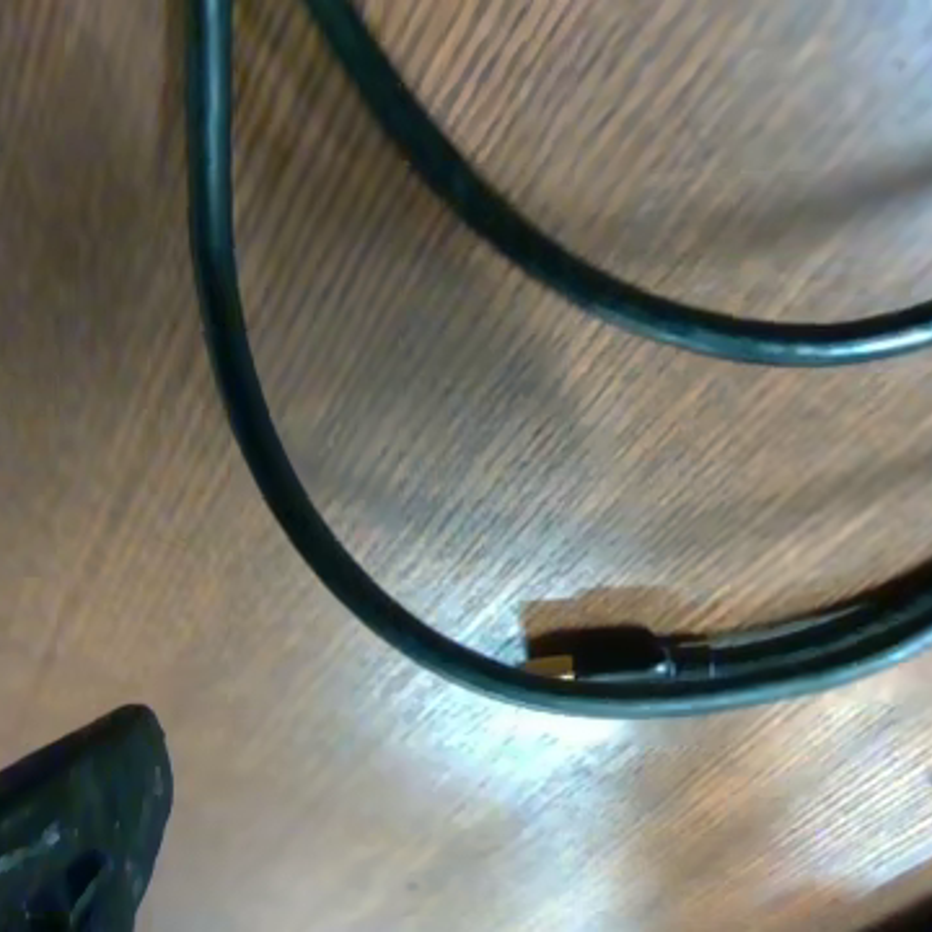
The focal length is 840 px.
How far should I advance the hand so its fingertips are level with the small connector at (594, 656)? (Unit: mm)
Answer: around 74 millimetres
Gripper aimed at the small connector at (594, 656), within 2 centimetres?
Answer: no
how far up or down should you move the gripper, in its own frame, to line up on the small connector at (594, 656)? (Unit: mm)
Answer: down: 40 millimetres
